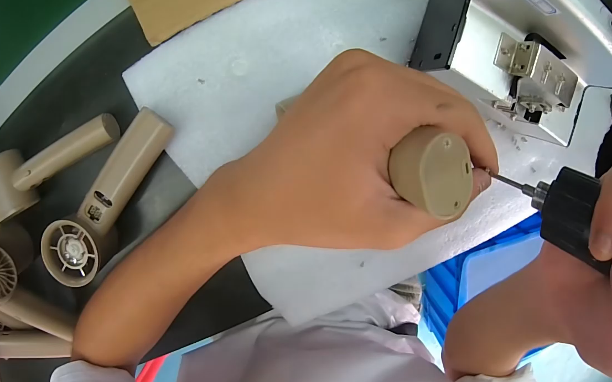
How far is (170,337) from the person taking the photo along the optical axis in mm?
316

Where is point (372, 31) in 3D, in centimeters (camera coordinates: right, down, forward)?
(5.3, -12.7, 24.7)

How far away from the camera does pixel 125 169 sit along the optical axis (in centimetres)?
23.3

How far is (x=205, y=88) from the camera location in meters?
0.250

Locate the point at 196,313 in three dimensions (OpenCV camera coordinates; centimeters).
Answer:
(-10.9, 12.2, 31.5)

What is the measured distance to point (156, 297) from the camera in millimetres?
182

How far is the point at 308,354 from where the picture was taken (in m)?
0.310

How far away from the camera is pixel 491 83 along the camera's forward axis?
0.630 ft

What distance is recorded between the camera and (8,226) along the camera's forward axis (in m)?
0.243

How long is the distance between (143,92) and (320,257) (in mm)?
205

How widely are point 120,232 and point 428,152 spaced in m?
0.273

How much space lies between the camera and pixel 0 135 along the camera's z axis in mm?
243

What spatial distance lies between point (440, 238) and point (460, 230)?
21 mm

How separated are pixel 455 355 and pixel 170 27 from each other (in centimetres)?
39.3

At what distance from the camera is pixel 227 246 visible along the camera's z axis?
6.21 inches

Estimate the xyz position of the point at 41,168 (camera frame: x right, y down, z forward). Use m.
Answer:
(-0.219, -0.025, 0.222)
